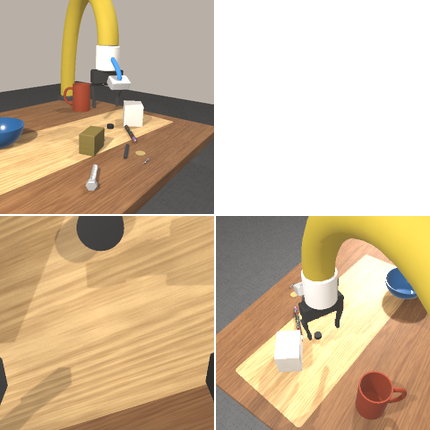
How much more distant from the viewpoint is the surface at 209,280 than the surface at 80,218? No need to be exact. 31 millimeters.
How far does the camera sit from the cap at 100,225? No need to be exact. 128 millimeters.
Estimate how far from the lens the surface at 77,237 is. No need to be exact. 143 millimeters.
